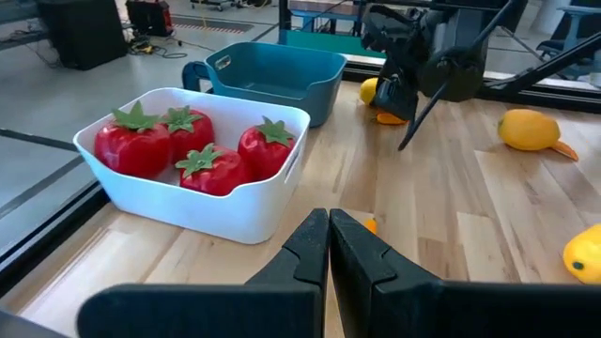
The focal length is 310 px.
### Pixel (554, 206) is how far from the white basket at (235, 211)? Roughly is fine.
As the crow flies, the white basket at (235, 211) to pixel (554, 206) is 36 cm.

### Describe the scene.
A white basket holding red tomato-like items with green tops sits on a wooden table, with a teal basket behind it. Several yellow items lie around the table, and a dark robotic gripper reaches in from the far side. Black gripper fingers fill the bottom foreground, and a grey floor with equipment is visible behind.

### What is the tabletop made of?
Light wood, or a wood-look surface

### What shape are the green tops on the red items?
They are star-shaped, with several pointed leaves.

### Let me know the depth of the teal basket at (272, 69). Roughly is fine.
From the lens, the teal basket at (272, 69) is about 55 cm away.

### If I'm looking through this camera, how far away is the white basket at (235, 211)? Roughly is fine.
In camera coordinates, the white basket at (235, 211) has a depth of 25 cm.

